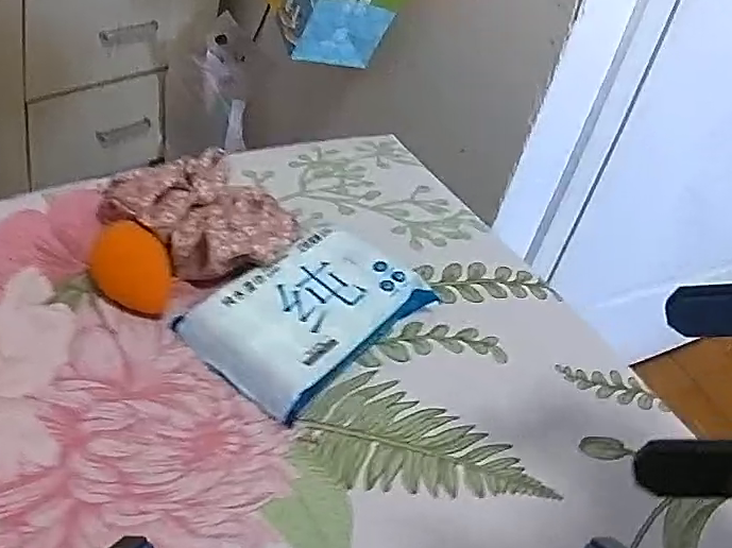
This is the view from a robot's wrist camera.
Prompt: What's the orange sponge seen at [130, 272]'s width?
Response: Maybe 46 millimeters.

Prompt: Compute the depth of the orange sponge seen at [130, 272] in camera coordinates.
Response: Somewhere near 385 millimeters.

